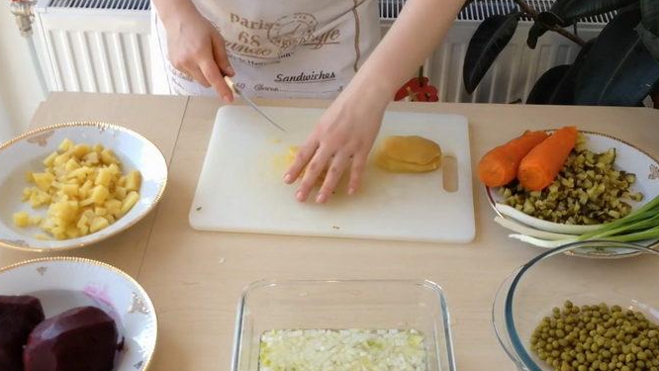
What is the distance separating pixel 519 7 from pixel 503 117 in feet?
2.03

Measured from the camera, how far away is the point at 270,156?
118 centimetres

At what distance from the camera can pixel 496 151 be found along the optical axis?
3.60 ft

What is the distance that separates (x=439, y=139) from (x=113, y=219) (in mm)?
539

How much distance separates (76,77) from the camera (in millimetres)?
1998

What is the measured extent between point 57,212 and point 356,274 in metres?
0.42

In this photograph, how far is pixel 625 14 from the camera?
150 centimetres

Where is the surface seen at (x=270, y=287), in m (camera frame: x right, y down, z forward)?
(-0.07, 0.13, 0.92)

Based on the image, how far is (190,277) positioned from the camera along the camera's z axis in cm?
99

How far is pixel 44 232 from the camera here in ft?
3.37

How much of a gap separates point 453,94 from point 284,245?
1.11 metres

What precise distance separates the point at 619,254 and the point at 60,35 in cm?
147

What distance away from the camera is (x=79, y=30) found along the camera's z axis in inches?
73.4

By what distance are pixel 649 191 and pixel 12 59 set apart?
172 cm

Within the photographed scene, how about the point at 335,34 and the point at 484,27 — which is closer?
the point at 335,34

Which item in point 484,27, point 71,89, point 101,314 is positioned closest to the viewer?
point 101,314

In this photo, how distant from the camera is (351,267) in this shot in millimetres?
1011

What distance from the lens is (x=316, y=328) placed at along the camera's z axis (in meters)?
0.91

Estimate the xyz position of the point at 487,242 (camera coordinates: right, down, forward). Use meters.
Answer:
(0.23, 0.08, 1.06)

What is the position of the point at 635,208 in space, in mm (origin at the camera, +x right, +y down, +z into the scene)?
(458, 34, 1087)

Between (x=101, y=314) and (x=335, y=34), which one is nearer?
(x=101, y=314)

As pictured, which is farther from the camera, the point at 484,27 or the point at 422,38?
the point at 484,27

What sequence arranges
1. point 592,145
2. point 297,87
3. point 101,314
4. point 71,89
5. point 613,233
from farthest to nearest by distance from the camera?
point 71,89
point 297,87
point 592,145
point 613,233
point 101,314
